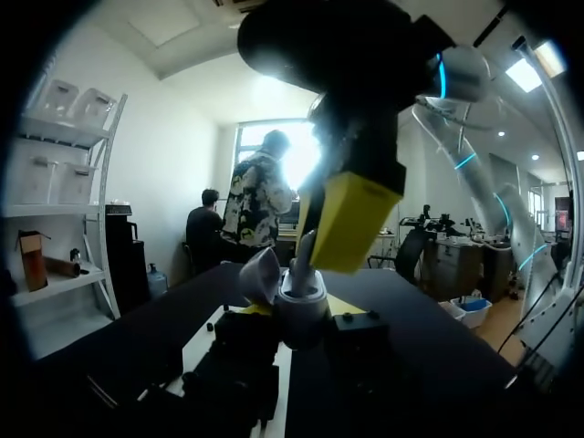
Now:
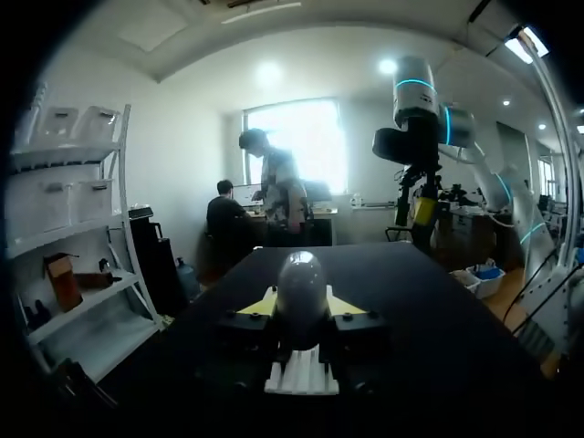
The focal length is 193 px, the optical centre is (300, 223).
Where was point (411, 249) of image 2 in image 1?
[396, 276]
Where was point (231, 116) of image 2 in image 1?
[225, 127]
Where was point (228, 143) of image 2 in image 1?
[219, 155]
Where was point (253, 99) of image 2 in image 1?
[248, 112]
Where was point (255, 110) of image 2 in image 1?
[250, 125]
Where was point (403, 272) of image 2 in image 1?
[385, 302]
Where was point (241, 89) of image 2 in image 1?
[238, 101]
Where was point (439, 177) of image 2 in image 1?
[427, 206]
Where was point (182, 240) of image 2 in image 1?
[159, 247]
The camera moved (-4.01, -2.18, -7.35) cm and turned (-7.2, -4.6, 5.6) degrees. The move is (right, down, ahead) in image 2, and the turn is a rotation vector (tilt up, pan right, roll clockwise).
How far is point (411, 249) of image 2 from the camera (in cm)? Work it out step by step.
Match in image 1: (396, 276)
Lens distortion: too large to triangulate
Depth: about 64.0 cm
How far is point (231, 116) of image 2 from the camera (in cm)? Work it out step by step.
Match in image 1: (225, 127)
Lens distortion: too large to triangulate
Depth: about 281.2 cm
